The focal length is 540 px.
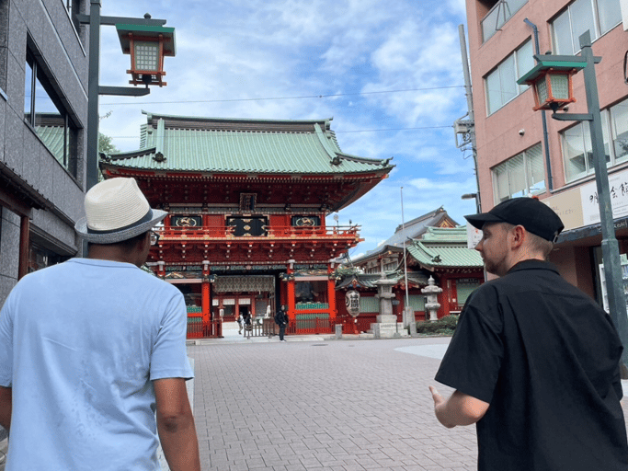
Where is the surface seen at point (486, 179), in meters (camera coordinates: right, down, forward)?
(5.36, -1.73, 16.89)

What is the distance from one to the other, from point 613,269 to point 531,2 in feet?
28.9

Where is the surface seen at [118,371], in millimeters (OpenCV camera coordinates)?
(-621, 430, 1702)

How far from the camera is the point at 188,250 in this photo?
24.6m

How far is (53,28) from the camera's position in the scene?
9.66 m

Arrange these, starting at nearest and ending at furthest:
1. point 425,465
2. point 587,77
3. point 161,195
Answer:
point 425,465, point 587,77, point 161,195

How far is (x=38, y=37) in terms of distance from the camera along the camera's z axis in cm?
856

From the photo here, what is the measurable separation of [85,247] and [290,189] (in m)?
20.7

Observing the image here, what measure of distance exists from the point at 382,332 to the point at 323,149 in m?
9.86

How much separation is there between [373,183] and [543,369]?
24.6m

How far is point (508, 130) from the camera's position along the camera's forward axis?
1561 centimetres

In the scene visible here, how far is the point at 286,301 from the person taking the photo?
2624 centimetres

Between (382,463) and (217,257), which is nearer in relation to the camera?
(382,463)

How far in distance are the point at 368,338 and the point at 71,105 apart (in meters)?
16.7

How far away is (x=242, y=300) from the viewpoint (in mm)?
45794

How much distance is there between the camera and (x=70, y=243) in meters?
11.0

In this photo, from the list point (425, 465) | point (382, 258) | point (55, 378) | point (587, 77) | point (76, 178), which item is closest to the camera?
point (55, 378)

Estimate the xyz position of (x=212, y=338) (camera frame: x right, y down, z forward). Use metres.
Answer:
(-4.57, 4.63, 24.30)

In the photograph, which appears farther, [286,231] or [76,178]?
[286,231]

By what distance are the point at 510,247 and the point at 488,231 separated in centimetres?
11

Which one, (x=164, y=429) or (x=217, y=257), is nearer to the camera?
(x=164, y=429)

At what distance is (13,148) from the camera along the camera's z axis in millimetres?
7264

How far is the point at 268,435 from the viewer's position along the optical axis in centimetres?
595
